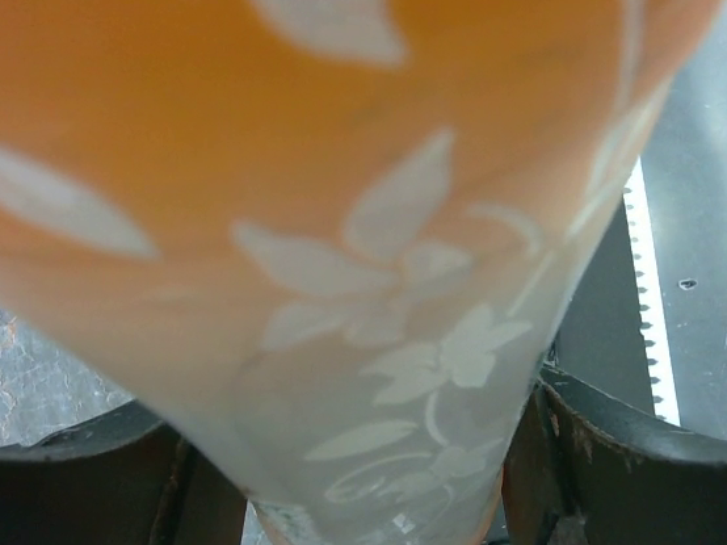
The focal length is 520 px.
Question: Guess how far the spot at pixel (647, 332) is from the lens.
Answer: 0.307 m

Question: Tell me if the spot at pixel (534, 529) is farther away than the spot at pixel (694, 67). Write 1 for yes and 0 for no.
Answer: 0

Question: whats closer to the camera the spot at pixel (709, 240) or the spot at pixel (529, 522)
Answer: The spot at pixel (529, 522)

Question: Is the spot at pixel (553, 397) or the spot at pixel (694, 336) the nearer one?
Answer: The spot at pixel (553, 397)

